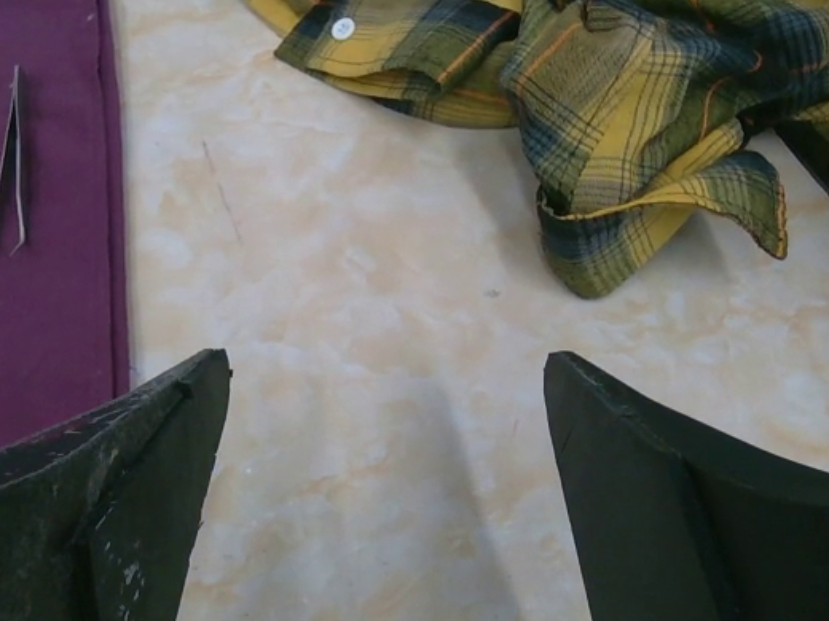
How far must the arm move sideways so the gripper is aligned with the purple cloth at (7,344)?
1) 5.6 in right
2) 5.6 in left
2)
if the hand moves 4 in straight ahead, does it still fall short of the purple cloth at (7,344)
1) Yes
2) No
2)
